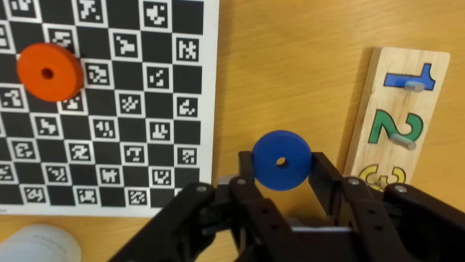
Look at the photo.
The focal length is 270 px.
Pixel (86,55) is 0.016 m above the work surface.
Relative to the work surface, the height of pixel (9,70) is 0.016 m.
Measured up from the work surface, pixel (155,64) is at 0.016 m.
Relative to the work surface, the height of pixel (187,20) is 0.018 m.
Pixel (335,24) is 0.000 m above the work surface.
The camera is 0.204 m above the work surface.
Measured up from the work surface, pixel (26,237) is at 0.016 m.
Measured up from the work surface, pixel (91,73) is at 0.015 m.
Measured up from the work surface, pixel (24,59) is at 0.026 m.
